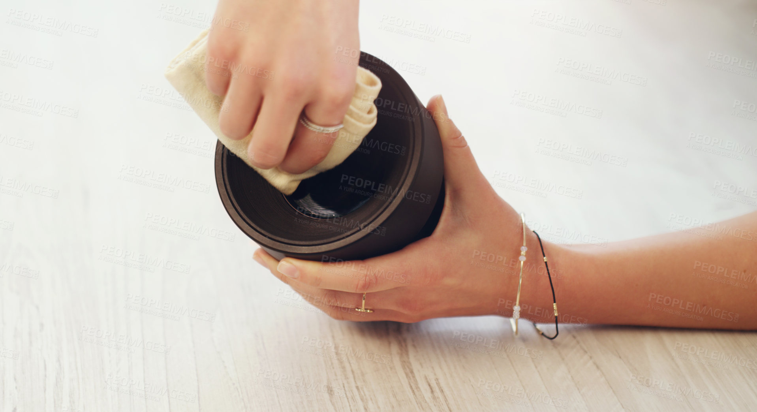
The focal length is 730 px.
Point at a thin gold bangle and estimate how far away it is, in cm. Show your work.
Position in the image: (519, 282)
Edge pixels: (515, 335), (522, 213)
Apparent size = √((522 − 515)² + (335 − 213)²) = 122 px
True size ≈ 6.5 cm
Distance = focal length × true size ÷ apparent size = 730 × 6.5 ÷ 122 = 38.9 cm
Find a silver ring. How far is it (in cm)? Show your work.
Position in the image: (318, 127)
Edge pixels: (300, 120), (338, 130)
Apparent size = √((338 − 300)² + (130 − 120)²) = 39 px
True size ≈ 1.7 cm
Distance = focal length × true size ÷ apparent size = 730 × 1.7 ÷ 39 = 31.8 cm
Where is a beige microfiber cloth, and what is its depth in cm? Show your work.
Position in the image: (212, 104)
Edge pixels: (168, 80), (362, 139)
Apparent size = √((362 − 168)² + (139 − 80)²) = 203 px
True size ≈ 9.3 cm
Distance = focal length × true size ÷ apparent size = 730 × 9.3 ÷ 203 = 33.4 cm
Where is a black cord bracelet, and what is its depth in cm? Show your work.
Position in the image: (553, 293)
Edge pixels: (535, 230), (551, 339)
Apparent size = √((551 − 535)² + (339 − 230)²) = 110 px
True size ≈ 6.0 cm
Distance = focal length × true size ÷ apparent size = 730 × 6.0 ÷ 110 = 39.8 cm
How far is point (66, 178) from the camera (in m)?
0.499
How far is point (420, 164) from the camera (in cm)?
33.6
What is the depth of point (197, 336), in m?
0.402
